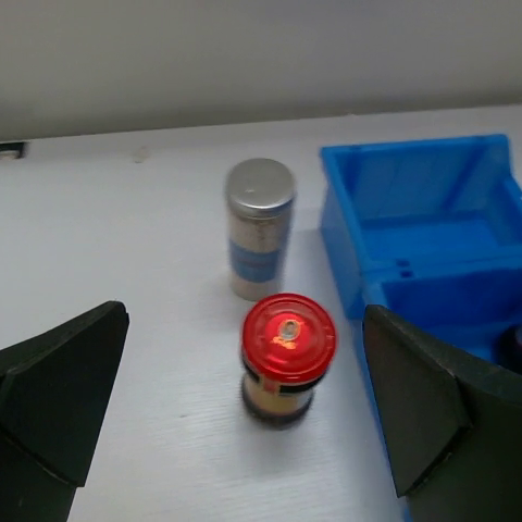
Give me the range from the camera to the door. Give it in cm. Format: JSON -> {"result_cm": null}
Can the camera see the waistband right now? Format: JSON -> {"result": false}
